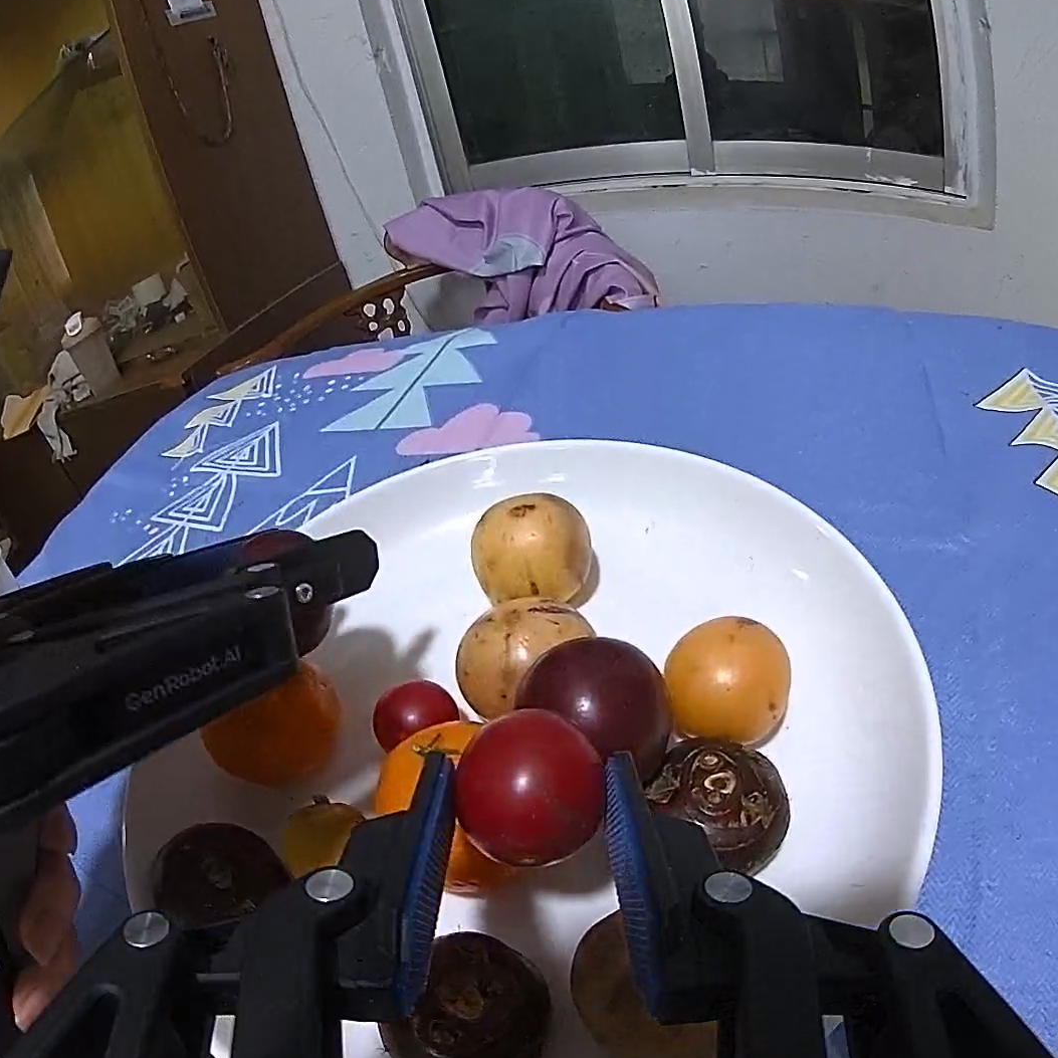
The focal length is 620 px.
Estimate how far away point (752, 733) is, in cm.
16.5
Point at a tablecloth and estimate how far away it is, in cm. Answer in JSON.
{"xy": [1031, 883], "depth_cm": 12.7}
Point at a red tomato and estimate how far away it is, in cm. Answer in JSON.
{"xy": [527, 802], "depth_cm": 11.2}
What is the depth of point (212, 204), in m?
0.835
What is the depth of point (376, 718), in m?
0.187
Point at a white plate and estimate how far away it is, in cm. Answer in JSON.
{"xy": [880, 632], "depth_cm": 16.7}
